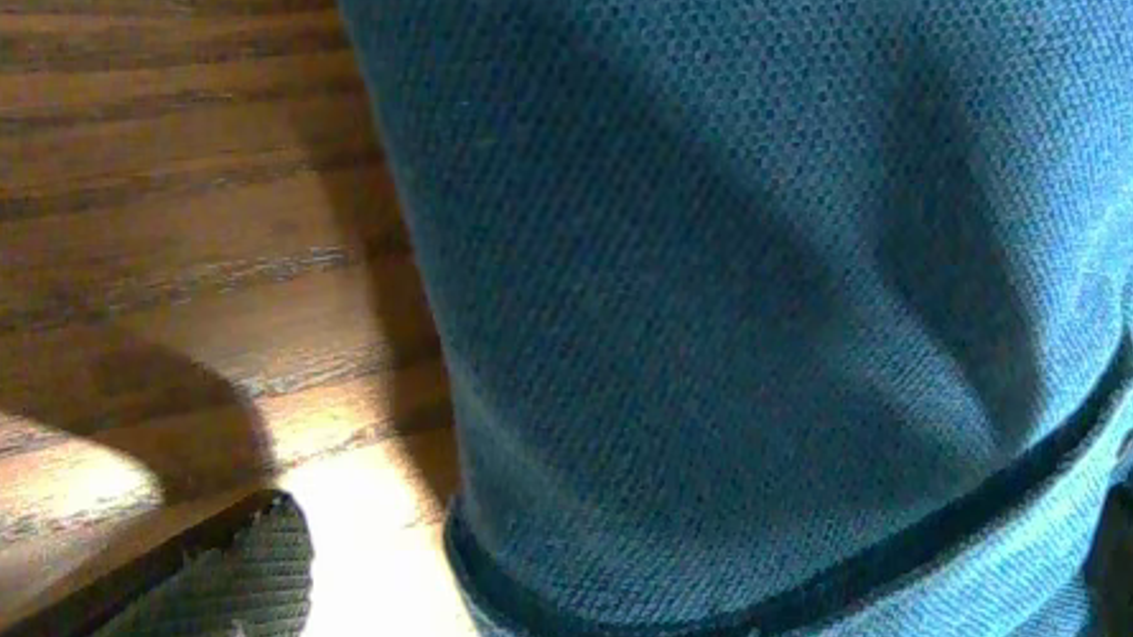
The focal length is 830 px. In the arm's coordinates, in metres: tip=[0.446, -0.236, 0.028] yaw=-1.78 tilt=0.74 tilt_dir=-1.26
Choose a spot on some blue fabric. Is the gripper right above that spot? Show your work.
Blue fabric: at (846, 52)
Going straight down, the gripper lands at: (678, 528)
Error right in the image ≈ 0.004 m
Error up in the image ≈ 0.053 m
Image right, in the arm's axes = (cos(yaw), sin(yaw)) = (cos(-1.78), sin(-1.78)) = (-0.208, -0.978)
Image up, in the arm's axes = (-sin(yaw), cos(yaw)) = (0.978, -0.208)
Move = error right × image right + error up × image up = 0.004 × (-0.208, -0.978) + 0.053 × (0.978, -0.208) = (0.051, -0.015) m
New position = tip + move = (0.446, -0.236) + (0.051, -0.015) = (0.497, -0.251) m
Length of the move = √(0.051² + (-0.015)²) = 0.053 m
Lined up (within 0.02 m)? 0.053 ≥ 0.02, so no
